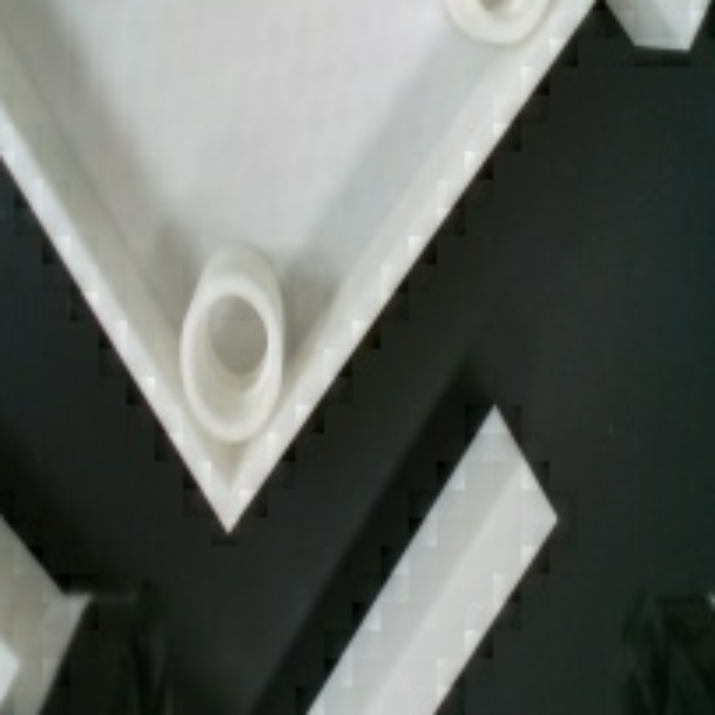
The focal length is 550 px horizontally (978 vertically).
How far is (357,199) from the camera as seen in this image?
20.4 centimetres

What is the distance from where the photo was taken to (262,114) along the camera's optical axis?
195 mm

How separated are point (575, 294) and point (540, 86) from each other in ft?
0.164

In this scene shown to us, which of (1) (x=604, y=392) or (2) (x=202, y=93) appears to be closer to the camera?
(2) (x=202, y=93)

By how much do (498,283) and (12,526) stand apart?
0.194 metres

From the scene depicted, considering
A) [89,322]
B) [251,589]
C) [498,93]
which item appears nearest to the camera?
[498,93]

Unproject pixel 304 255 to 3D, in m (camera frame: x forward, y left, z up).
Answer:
(0.206, 0.020, 0.021)

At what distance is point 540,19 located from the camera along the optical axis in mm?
177

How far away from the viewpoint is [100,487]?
214mm

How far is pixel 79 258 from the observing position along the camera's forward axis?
17.3 centimetres

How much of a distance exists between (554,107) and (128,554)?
19.2 cm

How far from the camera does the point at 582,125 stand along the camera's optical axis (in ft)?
0.700

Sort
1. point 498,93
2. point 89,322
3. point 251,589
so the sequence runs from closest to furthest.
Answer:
1. point 498,93
2. point 89,322
3. point 251,589

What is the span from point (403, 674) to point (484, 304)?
0.087m

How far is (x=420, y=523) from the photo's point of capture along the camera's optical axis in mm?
234

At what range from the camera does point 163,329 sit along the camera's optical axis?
0.648ft

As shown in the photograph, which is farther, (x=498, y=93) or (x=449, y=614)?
(x=449, y=614)

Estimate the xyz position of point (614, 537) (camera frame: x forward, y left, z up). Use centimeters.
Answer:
(24.8, -11.4, -4.5)

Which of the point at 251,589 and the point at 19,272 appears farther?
the point at 251,589

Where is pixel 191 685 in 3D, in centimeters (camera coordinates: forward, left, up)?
(23.4, 6.9, -7.7)

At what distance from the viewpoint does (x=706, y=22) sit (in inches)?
8.36

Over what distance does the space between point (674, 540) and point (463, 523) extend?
0.357 feet

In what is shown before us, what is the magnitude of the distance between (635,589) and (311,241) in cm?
17.3
